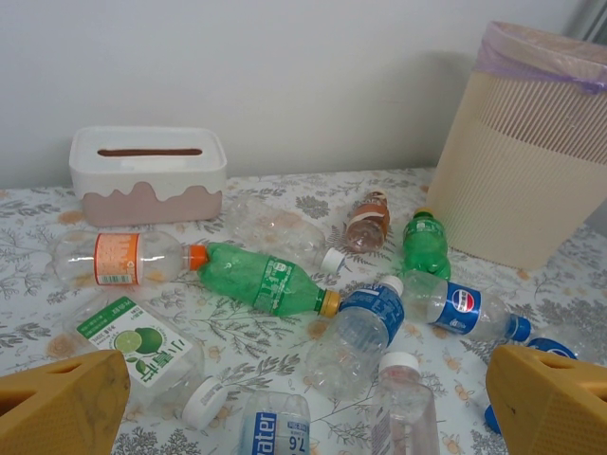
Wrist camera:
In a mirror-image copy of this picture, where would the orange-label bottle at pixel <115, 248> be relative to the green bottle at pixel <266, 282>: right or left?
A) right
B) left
A)
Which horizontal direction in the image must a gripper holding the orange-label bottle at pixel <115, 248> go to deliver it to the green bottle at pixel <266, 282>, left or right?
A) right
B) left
A)
